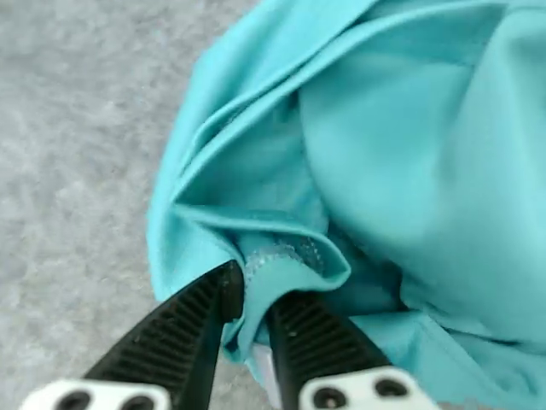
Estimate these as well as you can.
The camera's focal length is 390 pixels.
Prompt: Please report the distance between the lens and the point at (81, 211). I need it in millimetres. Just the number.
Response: 150

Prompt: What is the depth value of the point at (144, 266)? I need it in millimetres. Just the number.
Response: 159

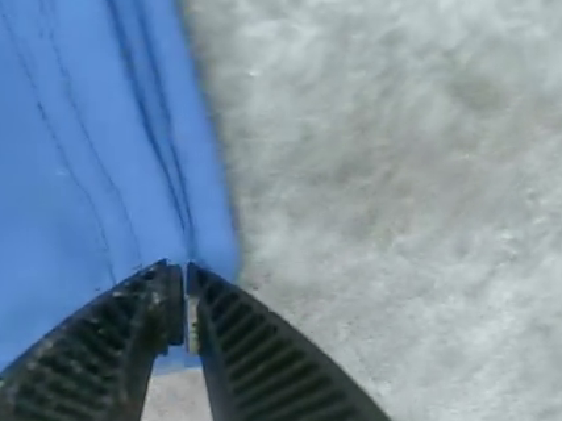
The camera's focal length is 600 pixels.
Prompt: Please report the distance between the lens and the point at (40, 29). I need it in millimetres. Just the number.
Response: 124

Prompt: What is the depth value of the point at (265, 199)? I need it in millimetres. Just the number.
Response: 153

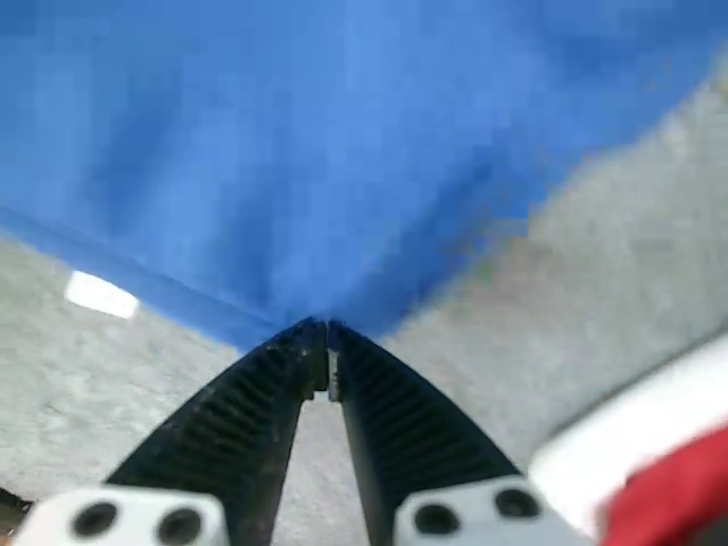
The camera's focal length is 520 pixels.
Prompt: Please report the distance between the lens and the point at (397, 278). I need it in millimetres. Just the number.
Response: 147

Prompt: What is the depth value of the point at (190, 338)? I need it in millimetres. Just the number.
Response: 171

